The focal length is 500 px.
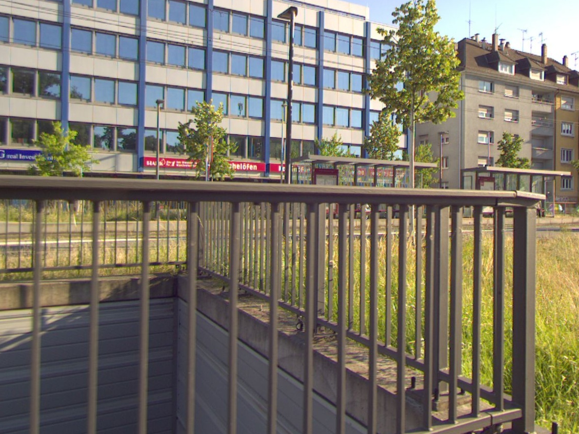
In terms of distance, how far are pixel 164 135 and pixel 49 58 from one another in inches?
456

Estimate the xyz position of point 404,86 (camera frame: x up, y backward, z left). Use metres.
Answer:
(2.56, -10.04, -2.35)

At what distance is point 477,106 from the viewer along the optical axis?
54565 mm

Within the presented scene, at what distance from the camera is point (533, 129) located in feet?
193

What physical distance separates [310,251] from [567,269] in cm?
679

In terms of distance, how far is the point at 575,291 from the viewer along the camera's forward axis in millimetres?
6914

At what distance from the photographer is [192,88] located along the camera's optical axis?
41740mm

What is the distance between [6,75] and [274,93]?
1962cm

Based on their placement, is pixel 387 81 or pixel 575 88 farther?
pixel 575 88

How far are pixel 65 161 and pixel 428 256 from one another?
3367 cm

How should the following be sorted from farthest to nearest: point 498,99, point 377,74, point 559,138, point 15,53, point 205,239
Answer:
1. point 559,138
2. point 498,99
3. point 15,53
4. point 377,74
5. point 205,239

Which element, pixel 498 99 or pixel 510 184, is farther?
pixel 498 99

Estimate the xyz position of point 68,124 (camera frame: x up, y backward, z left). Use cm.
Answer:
(639, -3716, 1568)

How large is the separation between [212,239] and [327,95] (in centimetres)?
4158

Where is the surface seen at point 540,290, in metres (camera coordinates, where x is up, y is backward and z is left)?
(-0.98, -6.76, -3.46)

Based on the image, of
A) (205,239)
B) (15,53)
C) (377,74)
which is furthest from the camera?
(15,53)

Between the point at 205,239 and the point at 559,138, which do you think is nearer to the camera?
the point at 205,239

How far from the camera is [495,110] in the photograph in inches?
2184

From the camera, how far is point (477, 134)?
5528cm

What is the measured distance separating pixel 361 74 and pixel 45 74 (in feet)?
115

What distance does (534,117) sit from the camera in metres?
60.5

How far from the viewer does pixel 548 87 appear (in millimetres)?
59753

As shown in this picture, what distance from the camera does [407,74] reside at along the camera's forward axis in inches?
384
